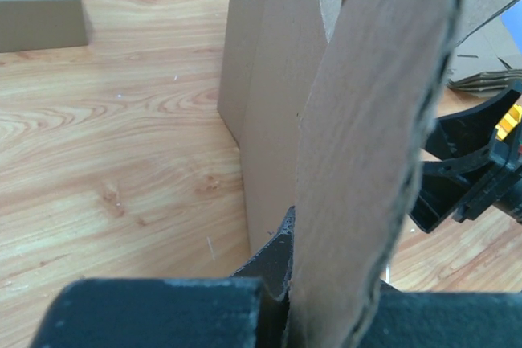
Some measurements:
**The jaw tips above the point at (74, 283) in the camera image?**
yes

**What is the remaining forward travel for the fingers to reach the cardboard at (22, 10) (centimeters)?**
22.0

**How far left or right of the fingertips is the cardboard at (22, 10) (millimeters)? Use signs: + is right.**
-252

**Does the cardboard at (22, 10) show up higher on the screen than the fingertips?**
yes

